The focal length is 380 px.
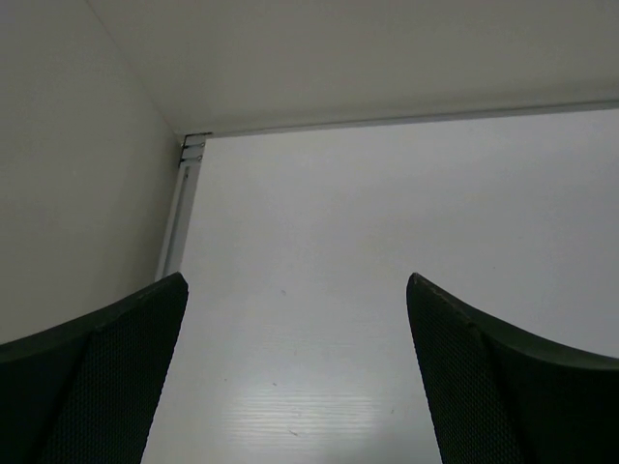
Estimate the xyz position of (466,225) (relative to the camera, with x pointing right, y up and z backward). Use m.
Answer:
(0.214, 0.014, -0.516)

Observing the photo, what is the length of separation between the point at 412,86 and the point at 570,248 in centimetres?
32.2

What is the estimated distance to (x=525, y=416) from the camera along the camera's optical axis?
6.6 cm

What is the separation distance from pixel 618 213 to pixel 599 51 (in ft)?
0.754

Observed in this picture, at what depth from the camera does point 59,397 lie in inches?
2.89

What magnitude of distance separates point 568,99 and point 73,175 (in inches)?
28.54

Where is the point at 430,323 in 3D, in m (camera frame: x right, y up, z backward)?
(0.037, -0.027, -0.117)

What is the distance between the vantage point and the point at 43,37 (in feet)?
1.310

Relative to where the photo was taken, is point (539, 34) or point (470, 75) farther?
point (470, 75)

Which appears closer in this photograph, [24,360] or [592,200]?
[24,360]

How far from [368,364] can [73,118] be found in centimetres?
45.0

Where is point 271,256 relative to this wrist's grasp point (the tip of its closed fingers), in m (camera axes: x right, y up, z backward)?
(-0.047, -0.013, -0.384)

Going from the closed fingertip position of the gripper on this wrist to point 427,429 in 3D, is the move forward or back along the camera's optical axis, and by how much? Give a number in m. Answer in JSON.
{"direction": "forward", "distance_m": 0.258}

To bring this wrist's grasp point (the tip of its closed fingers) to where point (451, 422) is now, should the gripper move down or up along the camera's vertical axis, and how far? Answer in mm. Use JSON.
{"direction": "down", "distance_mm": 33}

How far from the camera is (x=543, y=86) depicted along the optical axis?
0.582 m

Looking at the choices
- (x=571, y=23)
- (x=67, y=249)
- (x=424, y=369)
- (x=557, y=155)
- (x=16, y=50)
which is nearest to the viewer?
(x=424, y=369)

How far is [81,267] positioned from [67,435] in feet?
1.426

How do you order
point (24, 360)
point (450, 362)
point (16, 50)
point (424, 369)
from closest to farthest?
1. point (24, 360)
2. point (450, 362)
3. point (424, 369)
4. point (16, 50)

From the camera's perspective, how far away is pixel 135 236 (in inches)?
22.10

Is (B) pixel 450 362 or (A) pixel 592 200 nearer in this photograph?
(B) pixel 450 362

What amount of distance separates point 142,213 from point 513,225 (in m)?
0.535

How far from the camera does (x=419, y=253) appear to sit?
505 mm

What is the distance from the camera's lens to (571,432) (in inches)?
2.29

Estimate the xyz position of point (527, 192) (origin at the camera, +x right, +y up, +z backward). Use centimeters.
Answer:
(30.5, 6.0, -52.8)

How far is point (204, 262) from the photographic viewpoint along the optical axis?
542 millimetres

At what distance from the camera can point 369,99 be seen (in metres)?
0.613

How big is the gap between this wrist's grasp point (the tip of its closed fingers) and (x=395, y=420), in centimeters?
34.0
